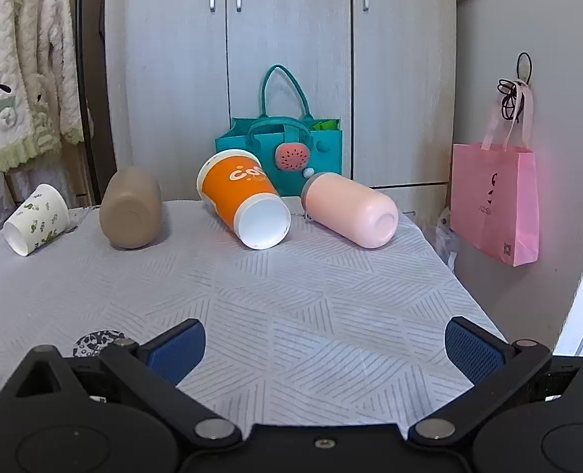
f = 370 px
Which sits in front relative to the camera, the surface at <509, 361> or the pink bag near <493, 200>? surface at <509, 361>
distance camera the surface at <426, 37>
(in inches) Just the number. 37.2
From where the camera sits, does the surface at <115, 213> lie nearer than the surface at <427, 94>? Return a boolean. true
From this vantage point, how far off is the surface at <527, 300>? (in inches) Just the number. 29.7
